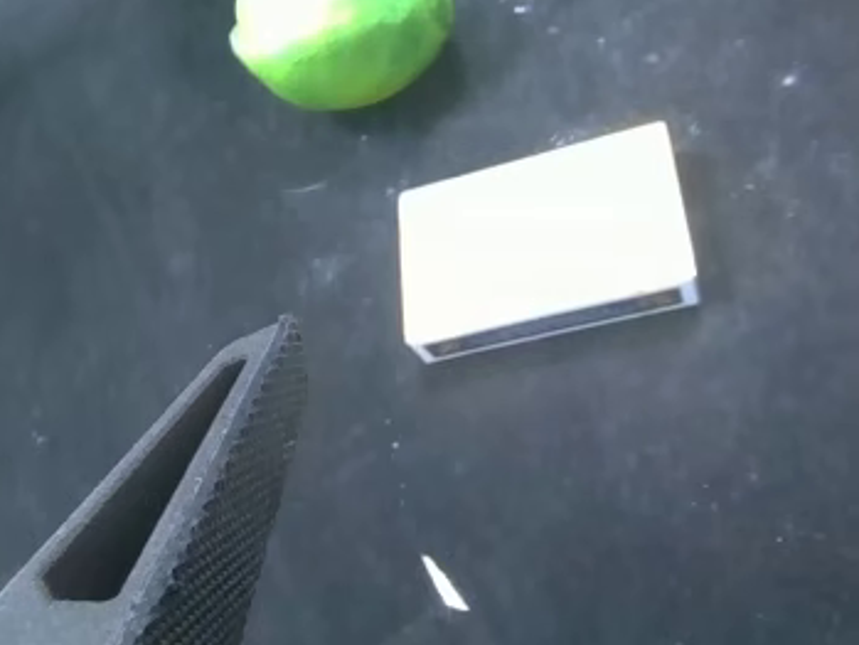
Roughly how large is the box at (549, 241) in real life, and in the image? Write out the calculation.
True size ≈ 9.9 cm
Edges: (400, 274), (686, 211)
Size in pixels = sqrt((686 - 400)^2 + (274 - 211)^2) = 293 px
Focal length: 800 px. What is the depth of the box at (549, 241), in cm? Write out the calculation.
Distance = focal length * true size / size in pixels = 800 * 9.9 / 293 = 27.0 cm
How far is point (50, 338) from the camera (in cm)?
33.6
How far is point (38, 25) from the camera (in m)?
0.42
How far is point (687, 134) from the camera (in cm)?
28.5
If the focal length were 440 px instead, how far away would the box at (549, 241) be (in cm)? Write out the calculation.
Distance = focal length * true size / size in pixels = 440 * 9.9 / 293 = 14.9 cm
